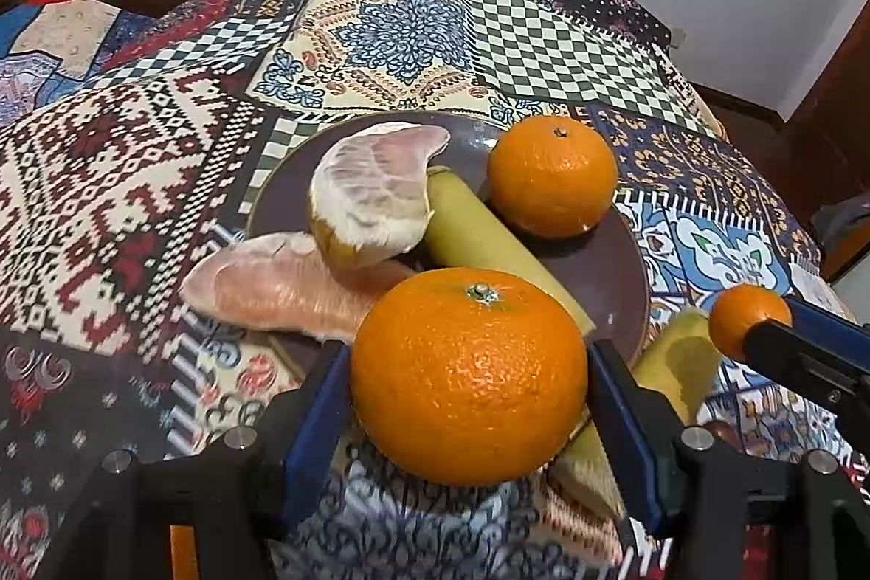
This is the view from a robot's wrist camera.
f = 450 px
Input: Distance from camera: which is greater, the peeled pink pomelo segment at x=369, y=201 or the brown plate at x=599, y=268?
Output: the brown plate
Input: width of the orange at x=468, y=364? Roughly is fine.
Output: I'd put it at 6 cm.
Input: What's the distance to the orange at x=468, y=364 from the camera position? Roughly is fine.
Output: Maybe 10 cm.
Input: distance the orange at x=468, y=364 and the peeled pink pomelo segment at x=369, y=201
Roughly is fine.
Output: Just about 9 cm.
